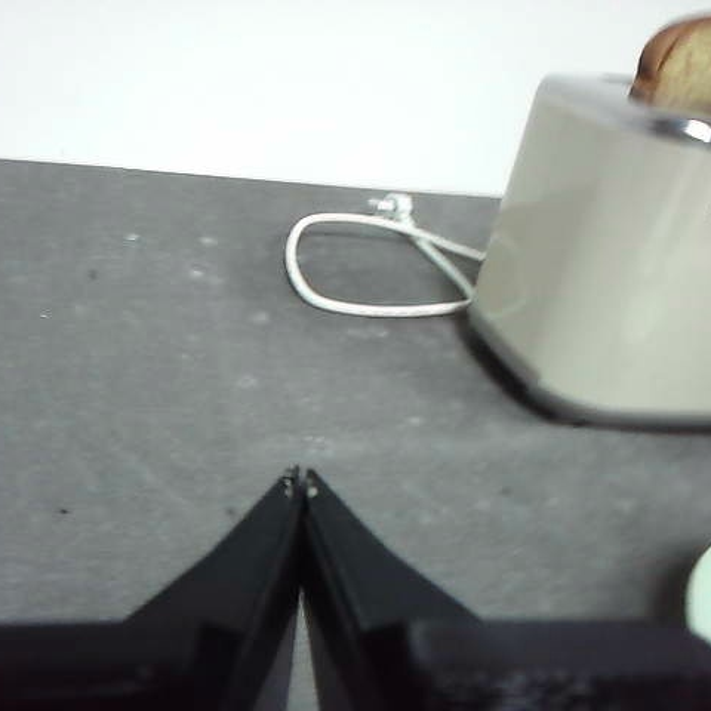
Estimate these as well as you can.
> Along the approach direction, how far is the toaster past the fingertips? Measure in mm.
Still 234 mm.
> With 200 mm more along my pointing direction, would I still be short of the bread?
yes
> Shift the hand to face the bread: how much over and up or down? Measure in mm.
Shift 241 mm to the right and 93 mm up.
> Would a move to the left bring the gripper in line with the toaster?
no
